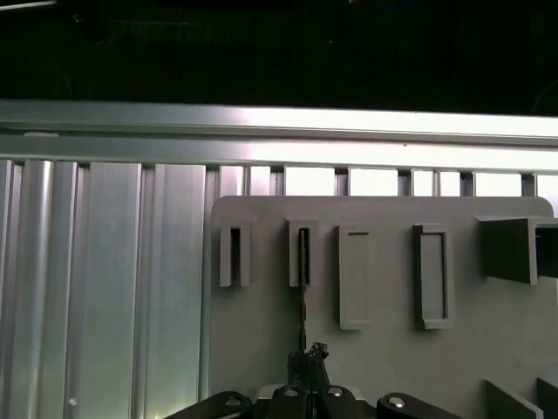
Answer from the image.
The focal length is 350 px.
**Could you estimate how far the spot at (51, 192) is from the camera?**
0.208 m

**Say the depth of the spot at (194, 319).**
0.205 m

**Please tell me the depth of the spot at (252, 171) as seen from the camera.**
0.212 m

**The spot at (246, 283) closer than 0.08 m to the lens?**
no

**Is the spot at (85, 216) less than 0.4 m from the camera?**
yes

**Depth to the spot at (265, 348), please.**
0.202 m

